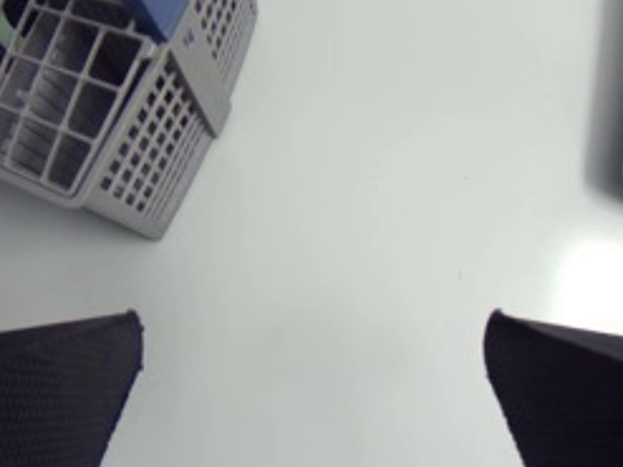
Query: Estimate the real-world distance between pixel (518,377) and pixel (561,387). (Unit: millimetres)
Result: Straight line: 16 millimetres.
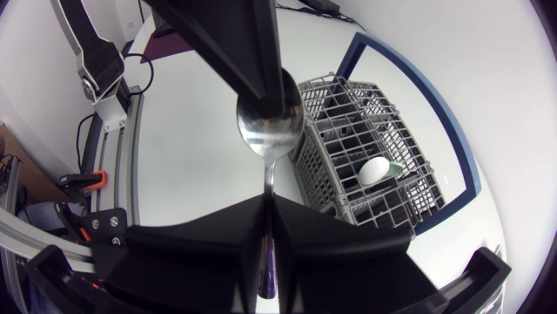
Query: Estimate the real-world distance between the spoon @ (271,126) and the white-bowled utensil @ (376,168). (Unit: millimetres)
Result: Straight line: 116 millimetres.
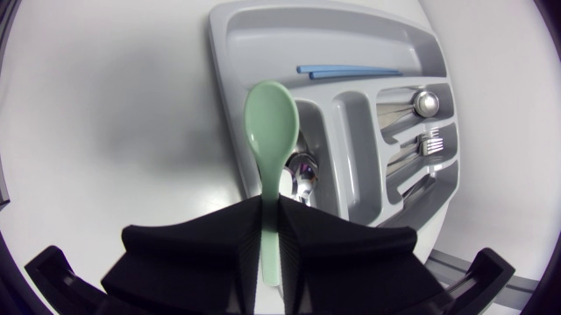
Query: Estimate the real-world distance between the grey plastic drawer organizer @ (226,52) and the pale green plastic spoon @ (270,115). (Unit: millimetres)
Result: Straight line: 72 millimetres.
